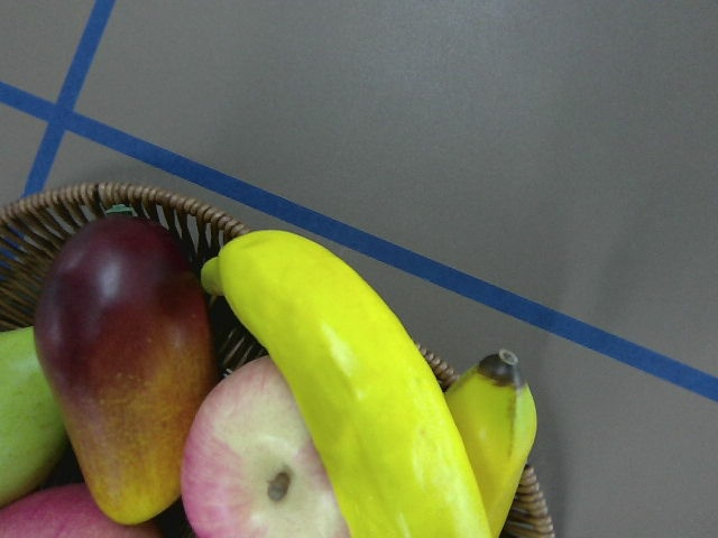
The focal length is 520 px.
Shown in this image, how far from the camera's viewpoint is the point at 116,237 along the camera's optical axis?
195mm

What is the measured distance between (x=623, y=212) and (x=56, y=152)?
0.28m

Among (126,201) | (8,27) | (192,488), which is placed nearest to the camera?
(192,488)

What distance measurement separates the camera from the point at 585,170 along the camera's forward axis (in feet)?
0.78

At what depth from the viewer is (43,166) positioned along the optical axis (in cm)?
26.4

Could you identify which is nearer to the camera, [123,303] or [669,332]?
[123,303]

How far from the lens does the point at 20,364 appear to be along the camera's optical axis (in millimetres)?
208

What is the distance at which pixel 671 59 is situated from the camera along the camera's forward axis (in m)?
0.23

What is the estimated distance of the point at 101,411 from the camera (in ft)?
0.61

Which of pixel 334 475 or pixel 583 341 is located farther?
pixel 583 341

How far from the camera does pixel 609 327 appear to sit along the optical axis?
0.24 m

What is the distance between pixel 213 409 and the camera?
0.599ft

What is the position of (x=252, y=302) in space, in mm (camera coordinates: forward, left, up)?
(167, 34, -11)

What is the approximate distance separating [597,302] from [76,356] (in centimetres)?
21.7

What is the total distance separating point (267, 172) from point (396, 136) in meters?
0.07

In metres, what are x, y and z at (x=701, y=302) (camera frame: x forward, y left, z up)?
(0.233, -0.155, -0.016)

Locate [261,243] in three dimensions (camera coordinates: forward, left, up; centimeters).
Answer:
(17.3, 3.3, 0.8)

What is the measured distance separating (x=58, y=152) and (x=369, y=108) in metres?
0.16

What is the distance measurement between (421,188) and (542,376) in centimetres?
10.4

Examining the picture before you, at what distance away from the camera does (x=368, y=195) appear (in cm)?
24.7

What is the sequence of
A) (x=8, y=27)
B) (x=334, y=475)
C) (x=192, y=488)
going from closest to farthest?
(x=334, y=475)
(x=192, y=488)
(x=8, y=27)

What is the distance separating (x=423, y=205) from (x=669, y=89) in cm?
12.1
